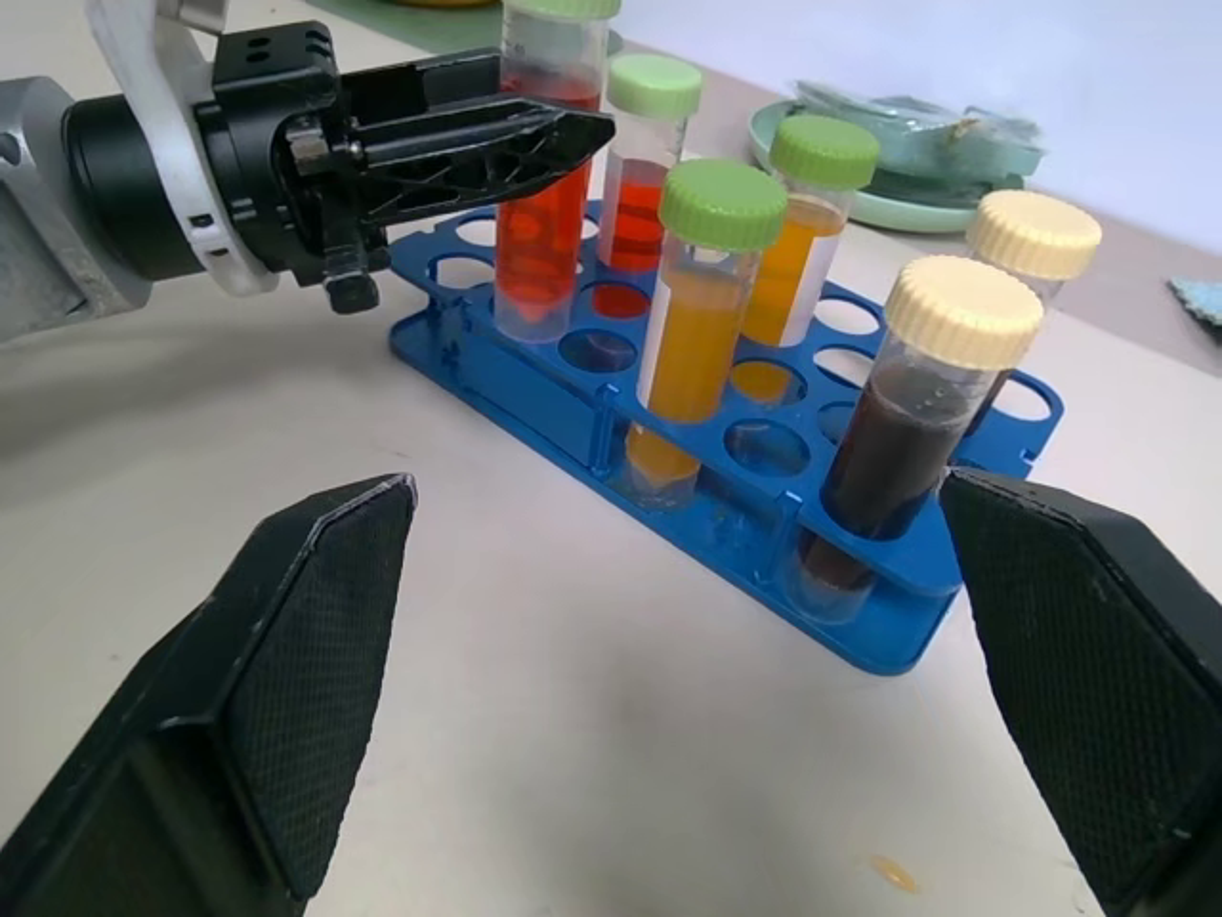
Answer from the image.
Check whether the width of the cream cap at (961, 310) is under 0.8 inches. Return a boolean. False
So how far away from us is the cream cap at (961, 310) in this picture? About 6.8 inches.
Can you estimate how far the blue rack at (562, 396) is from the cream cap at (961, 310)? About 5.6 inches.
